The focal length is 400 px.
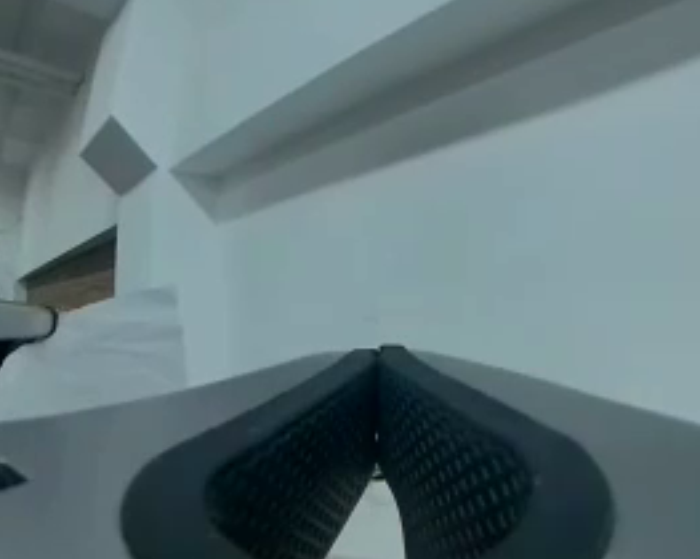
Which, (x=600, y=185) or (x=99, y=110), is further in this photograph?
(x=99, y=110)

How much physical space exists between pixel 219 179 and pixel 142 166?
24.1cm

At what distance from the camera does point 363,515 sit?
0.634 metres

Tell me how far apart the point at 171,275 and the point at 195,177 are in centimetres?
30.4

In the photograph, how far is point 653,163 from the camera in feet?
1.471

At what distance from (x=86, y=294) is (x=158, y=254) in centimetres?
169.5

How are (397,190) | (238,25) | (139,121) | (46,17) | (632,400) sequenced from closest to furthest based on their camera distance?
(632,400) → (397,190) → (238,25) → (139,121) → (46,17)

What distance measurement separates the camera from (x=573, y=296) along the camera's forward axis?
1.787 feet

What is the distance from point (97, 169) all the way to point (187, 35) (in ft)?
1.881

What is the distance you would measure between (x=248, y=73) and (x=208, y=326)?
2.350ft

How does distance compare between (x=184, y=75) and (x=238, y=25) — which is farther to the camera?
(x=184, y=75)

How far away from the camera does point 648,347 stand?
0.478m

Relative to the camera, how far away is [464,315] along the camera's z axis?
66.9 centimetres

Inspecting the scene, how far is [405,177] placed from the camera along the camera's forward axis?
73.8cm

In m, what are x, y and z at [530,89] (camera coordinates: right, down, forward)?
(0.295, -0.293, 0.556)

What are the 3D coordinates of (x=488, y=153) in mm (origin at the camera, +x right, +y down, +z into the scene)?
(232, -202, 620)

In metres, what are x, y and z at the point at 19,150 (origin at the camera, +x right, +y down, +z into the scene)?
(-4.241, -1.334, 4.195)

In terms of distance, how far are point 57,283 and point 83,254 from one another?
1146mm

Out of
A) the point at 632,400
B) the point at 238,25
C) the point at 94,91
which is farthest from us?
the point at 94,91

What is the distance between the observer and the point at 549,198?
21.93 inches

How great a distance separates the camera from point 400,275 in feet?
2.483

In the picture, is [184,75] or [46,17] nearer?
[184,75]

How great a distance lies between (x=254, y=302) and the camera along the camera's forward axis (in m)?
1.083
